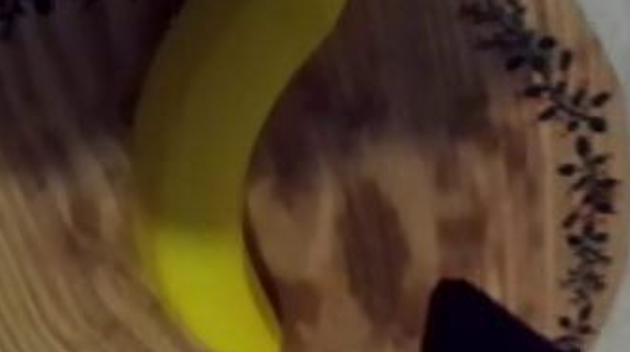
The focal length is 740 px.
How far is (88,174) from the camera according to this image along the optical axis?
0.208 metres

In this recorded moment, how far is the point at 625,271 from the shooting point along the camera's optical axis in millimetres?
275

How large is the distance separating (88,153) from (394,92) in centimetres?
9.2

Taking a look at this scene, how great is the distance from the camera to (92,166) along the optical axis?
0.207m

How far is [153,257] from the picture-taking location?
0.631 feet

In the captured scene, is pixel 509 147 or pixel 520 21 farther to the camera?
pixel 509 147

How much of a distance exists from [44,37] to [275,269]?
106mm

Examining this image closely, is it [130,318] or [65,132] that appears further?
[130,318]

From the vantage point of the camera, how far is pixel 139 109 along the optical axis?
184mm

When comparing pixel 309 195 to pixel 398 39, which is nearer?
pixel 398 39

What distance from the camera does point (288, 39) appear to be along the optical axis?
17.2 centimetres

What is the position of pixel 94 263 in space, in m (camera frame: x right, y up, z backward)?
(-0.068, -0.028, -0.223)

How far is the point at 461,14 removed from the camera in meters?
0.209

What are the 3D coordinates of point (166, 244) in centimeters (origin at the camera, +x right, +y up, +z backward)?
(-3.8, -1.8, -18.6)

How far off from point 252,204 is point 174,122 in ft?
0.196

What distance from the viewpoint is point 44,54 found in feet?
0.604

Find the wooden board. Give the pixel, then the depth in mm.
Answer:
(6, 200), 204 mm
